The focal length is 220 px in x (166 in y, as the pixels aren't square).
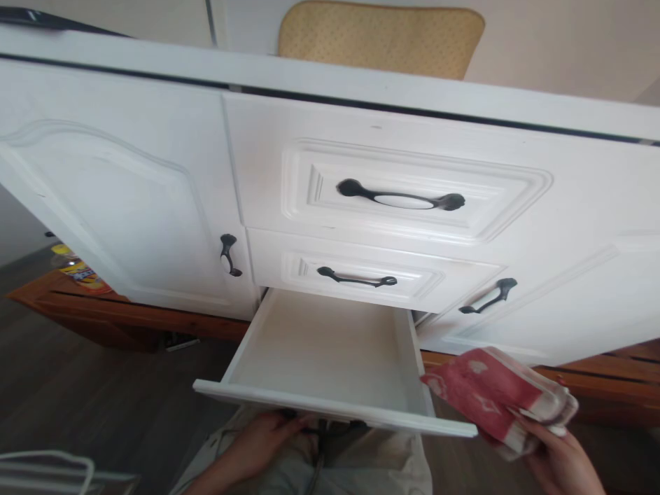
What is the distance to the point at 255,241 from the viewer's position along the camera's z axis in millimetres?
353

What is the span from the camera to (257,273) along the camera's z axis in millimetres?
429

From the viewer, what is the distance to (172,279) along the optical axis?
0.500 meters

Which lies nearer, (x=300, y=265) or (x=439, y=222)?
(x=439, y=222)

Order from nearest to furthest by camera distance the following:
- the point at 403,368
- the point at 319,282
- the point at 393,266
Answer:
the point at 393,266 < the point at 319,282 < the point at 403,368

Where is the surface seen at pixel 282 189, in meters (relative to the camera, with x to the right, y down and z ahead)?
(-0.058, -0.093, 0.257)

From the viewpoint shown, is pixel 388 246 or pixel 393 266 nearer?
pixel 388 246

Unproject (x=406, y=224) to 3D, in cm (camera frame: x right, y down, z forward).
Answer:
(9.6, -3.9, 27.9)

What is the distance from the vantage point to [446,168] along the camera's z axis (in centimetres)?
22.4

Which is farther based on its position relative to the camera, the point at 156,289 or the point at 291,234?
the point at 156,289

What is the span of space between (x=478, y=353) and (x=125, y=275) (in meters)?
0.793

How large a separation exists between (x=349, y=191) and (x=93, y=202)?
415 millimetres

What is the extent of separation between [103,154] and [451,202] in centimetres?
42.9

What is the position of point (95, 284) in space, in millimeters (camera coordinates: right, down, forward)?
(-739, 154, 655)

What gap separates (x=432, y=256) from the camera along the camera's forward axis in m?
0.332

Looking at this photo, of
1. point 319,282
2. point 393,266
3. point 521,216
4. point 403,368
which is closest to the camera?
point 521,216

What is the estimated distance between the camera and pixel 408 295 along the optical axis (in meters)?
0.429

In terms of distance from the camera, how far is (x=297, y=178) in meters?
0.251

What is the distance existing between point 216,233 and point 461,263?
39.3cm

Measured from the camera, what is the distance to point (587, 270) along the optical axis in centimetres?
34.2

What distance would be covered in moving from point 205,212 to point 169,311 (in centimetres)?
59.8

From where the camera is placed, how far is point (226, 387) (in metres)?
0.312

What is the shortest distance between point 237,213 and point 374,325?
0.517 m
